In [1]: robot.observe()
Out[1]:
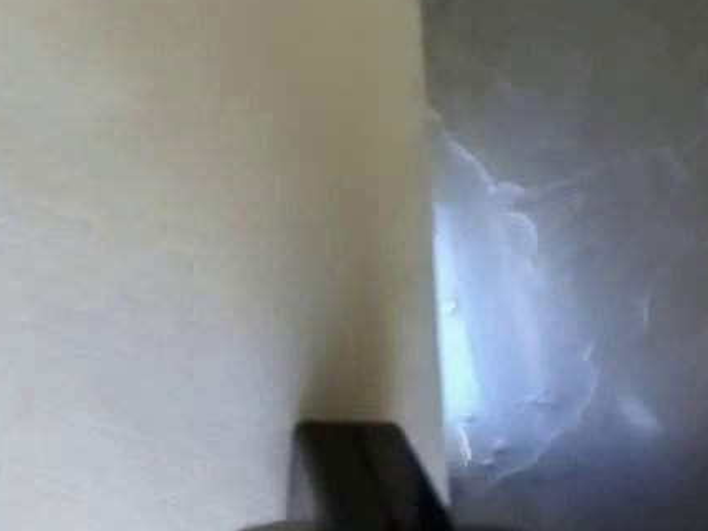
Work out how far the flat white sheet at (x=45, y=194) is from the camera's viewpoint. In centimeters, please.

14.5 centimeters

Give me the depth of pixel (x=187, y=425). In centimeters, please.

15.9 centimeters

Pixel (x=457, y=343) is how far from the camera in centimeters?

37.5 centimeters

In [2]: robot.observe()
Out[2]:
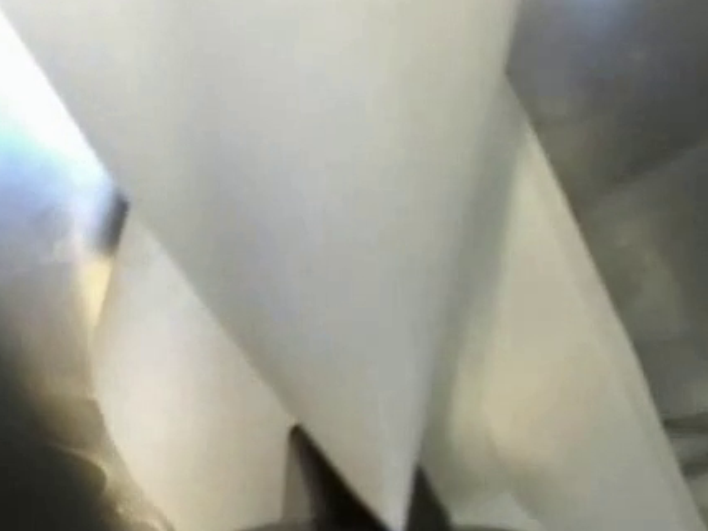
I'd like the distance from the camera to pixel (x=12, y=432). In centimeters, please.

21.5 centimeters

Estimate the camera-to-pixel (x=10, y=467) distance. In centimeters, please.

22.1 centimeters

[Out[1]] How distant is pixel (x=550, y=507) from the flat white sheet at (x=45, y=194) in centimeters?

29.3 centimeters

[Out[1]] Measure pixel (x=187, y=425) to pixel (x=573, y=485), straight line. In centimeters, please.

26.3 centimeters

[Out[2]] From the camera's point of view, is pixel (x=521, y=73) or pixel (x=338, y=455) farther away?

pixel (x=521, y=73)

